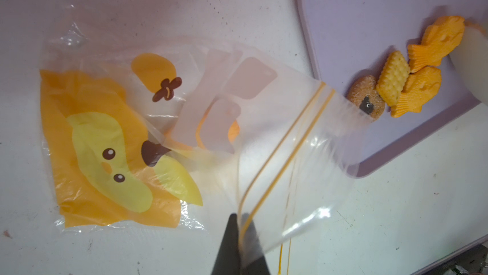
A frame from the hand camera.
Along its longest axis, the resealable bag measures 12.2 in.
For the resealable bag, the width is 6.7 in.
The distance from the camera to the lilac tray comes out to 7.4 in.
